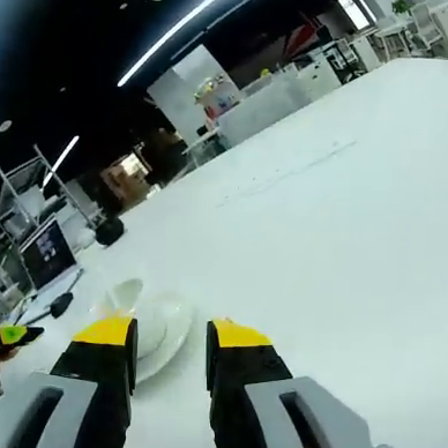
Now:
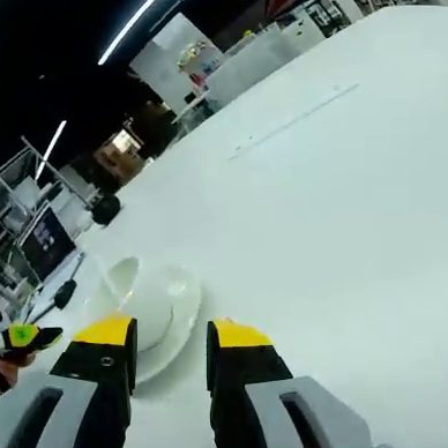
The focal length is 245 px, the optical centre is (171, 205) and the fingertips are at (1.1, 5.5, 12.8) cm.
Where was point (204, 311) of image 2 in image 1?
[193, 335]
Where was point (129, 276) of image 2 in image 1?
[134, 293]
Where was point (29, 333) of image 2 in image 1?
[19, 332]
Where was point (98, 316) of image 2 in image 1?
[99, 318]
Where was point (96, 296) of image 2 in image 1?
[101, 306]
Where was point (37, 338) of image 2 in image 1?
[24, 337]
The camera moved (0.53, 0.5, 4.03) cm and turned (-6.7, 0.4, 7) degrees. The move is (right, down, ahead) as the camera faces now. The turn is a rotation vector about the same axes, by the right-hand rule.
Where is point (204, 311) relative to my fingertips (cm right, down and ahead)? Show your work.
In image 1: (193, 335)
Lens distortion: too large to triangulate
Estimated depth ≈ 20.8 cm
Right of the camera ≈ 3.1 cm
Down from the camera ≈ 9.7 cm
Offset = (right, down, depth) − fingertips = (3.1, 9.7, 20.8) − (1.1, 5.5, 12.8) = (2.0, 4.2, 8.0) cm
If I closed now, would that point be between the fingertips? no
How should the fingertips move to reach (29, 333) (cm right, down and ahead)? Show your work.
In image 1: (19, 332)
Lens distortion: too large to triangulate
Estimated depth ≈ 23.9 cm
Right of the camera ≈ -17.9 cm
Down from the camera ≈ 16.1 cm
Offset = (right, down, depth) − fingertips = (-17.9, 16.1, 23.9) − (1.1, 5.5, 12.8) = (-19.0, 10.6, 11.1) cm
If I closed now, would that point be between the fingertips? no
